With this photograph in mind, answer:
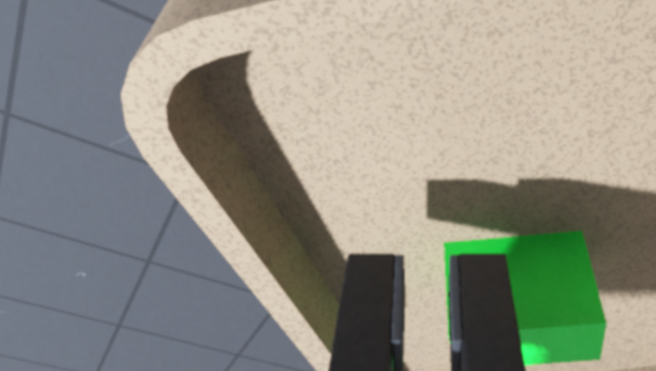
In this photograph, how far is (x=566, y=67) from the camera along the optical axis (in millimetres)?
113

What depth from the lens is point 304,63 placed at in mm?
120

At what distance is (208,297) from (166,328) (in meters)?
0.026

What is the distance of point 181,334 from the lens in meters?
0.208

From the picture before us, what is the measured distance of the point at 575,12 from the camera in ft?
0.340

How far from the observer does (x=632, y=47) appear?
0.352ft

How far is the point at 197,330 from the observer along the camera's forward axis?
0.674 ft

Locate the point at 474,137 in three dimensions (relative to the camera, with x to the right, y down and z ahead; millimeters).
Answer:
(33, -11, 129)

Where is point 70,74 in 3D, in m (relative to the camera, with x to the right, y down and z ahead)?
(-0.053, -0.023, 0.133)

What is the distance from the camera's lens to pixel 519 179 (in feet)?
0.448

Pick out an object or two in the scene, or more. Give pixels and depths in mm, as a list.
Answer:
- block (548, 294): 138 mm
- tray (548, 112): 121 mm

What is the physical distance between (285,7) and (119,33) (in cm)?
4.7

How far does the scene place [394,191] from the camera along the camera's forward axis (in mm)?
144
